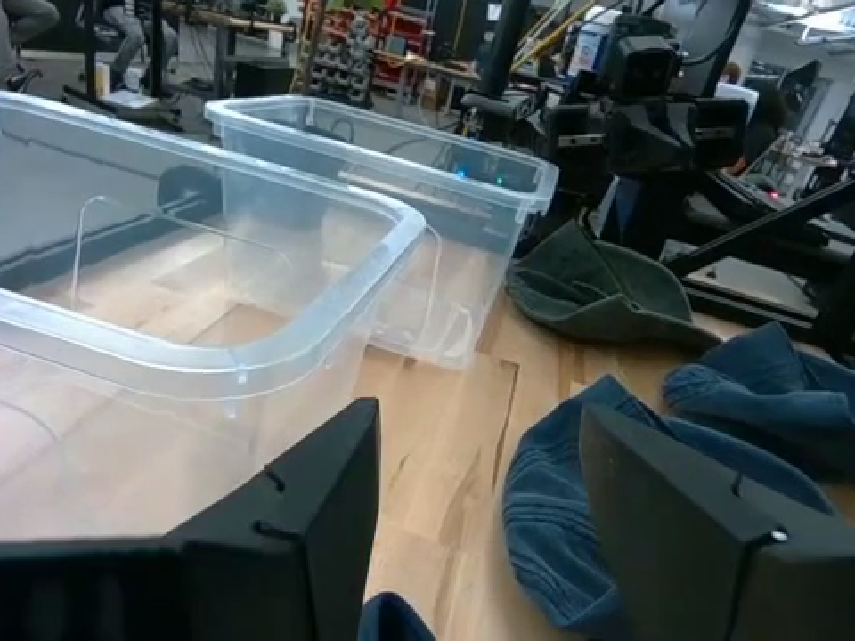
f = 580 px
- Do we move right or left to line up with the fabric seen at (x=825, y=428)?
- right
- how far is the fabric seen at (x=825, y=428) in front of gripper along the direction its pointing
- 252 mm
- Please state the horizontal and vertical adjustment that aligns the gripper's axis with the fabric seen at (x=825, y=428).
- 258 mm to the right / 146 mm down
